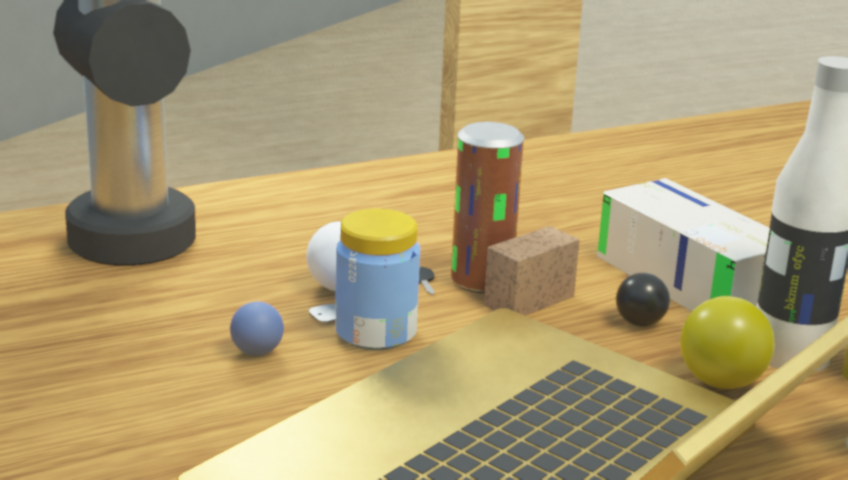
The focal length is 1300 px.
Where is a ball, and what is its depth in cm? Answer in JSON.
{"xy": [642, 299], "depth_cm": 100.6}
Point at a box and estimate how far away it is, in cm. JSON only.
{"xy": [531, 271], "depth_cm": 102.5}
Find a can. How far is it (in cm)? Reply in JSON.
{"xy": [484, 198], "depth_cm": 103.5}
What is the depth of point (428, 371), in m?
0.93
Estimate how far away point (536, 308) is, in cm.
104.5
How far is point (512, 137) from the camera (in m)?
1.03
